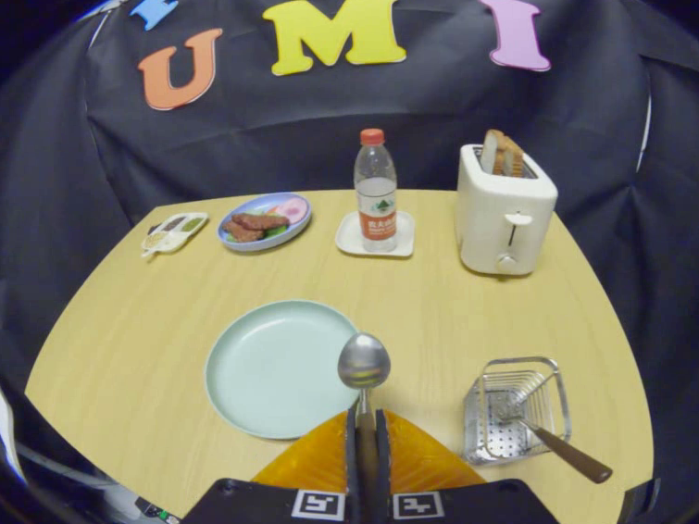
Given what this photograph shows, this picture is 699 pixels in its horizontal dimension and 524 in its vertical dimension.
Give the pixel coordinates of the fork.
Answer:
(550, 440)

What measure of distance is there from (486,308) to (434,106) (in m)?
0.59

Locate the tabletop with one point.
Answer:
(123, 388)

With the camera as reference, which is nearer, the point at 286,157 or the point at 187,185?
the point at 286,157

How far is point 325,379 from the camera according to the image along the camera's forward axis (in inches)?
12.76

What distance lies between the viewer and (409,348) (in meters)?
0.35

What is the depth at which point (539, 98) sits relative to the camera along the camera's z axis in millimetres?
538

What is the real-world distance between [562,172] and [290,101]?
0.78 m

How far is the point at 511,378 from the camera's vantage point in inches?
9.69

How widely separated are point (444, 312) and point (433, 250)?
15.2 cm

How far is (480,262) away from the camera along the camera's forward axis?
42.0cm

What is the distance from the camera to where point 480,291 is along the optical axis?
410mm

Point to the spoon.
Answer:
(363, 364)

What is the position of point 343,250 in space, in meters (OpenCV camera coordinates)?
(-0.010, -0.024, 0.531)

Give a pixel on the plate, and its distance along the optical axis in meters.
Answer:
(273, 369), 0.343 meters

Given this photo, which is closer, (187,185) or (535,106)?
(535,106)

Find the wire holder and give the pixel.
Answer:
[517,406]

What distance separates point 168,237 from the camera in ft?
2.08

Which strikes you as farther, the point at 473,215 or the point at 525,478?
the point at 473,215

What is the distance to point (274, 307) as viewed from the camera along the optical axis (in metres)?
0.40

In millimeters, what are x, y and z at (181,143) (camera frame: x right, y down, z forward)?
(-547, -446, 777)

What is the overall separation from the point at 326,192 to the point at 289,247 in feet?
0.81
